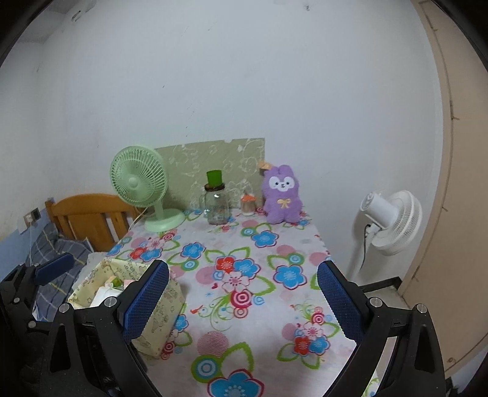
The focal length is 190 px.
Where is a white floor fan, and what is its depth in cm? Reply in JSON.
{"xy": [395, 216], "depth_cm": 56.1}
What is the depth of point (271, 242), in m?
0.549
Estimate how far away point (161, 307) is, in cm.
26.7
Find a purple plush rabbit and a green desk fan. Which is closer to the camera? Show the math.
Purple plush rabbit: at (280, 183), depth ≈ 65.2 cm
Green desk fan: at (138, 174), depth ≈ 51.2 cm
Compare the depths: 51.2 < 65.2
Closer to the camera: green desk fan
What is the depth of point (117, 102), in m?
0.600
